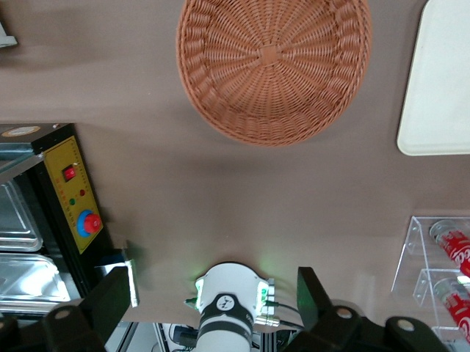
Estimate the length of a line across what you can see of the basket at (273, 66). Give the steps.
Actual span ≈ 28.4 cm
Opposite edges: (180, 72), (364, 72)
Span in the image = 364 − 180 = 184 px
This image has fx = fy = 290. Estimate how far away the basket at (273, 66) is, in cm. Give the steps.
Depth = focal length × actual span / span in the image = 290 × 28.4 / 184 = 44.8 cm
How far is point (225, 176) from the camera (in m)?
0.599
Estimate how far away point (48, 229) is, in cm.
53.7
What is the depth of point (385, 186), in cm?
57.4
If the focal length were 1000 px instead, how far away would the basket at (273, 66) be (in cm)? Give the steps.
Depth = focal length × actual span / span in the image = 1000 × 28.4 / 184 = 154.3 cm
